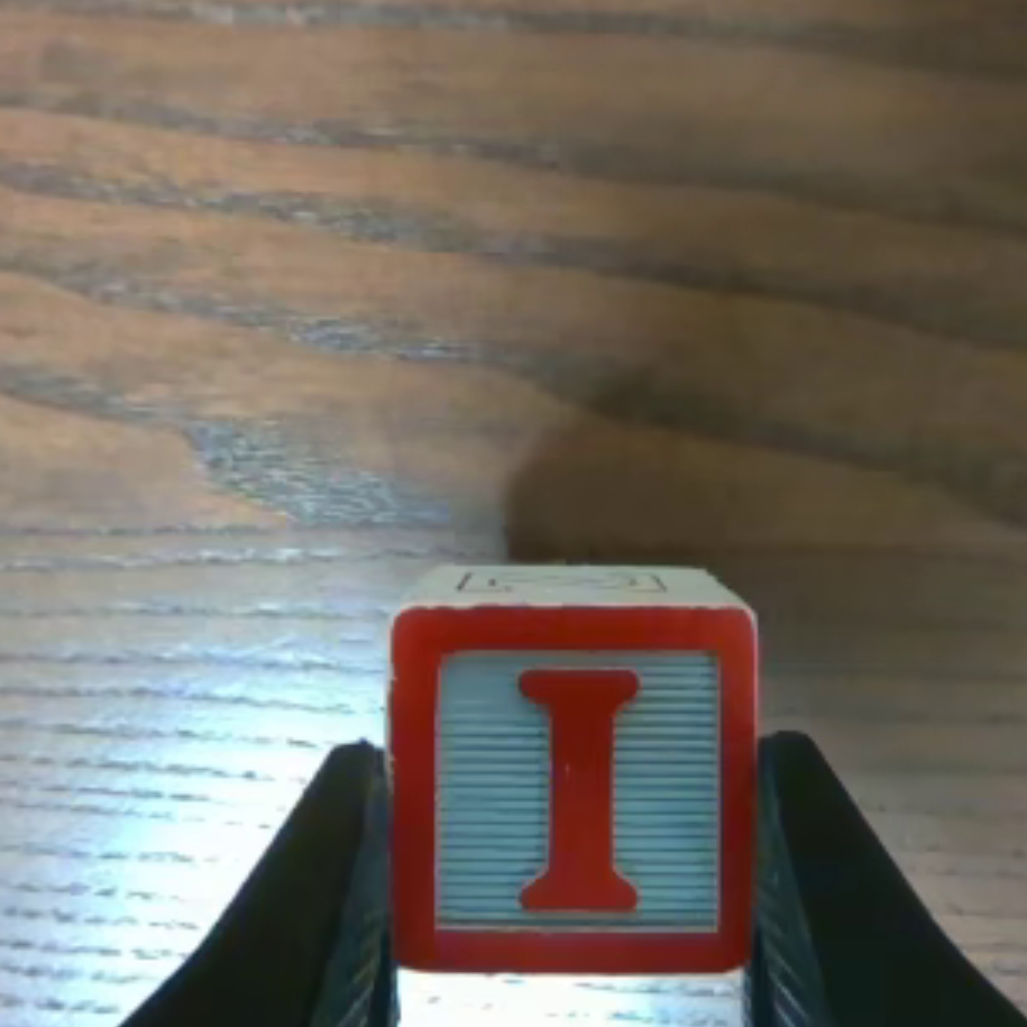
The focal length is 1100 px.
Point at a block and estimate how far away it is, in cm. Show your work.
Location: (574, 671)
Edge pixels: (392, 769), (752, 769)
Apparent span = 752 - 392 = 360 px
Real span: about 2.8 cm
Distance from the camera = focal length * real span / apparent span = 1100 * 2.8 / 360 = 8.6 cm
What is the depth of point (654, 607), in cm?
8.6
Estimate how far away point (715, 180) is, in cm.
13.1
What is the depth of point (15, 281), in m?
0.14
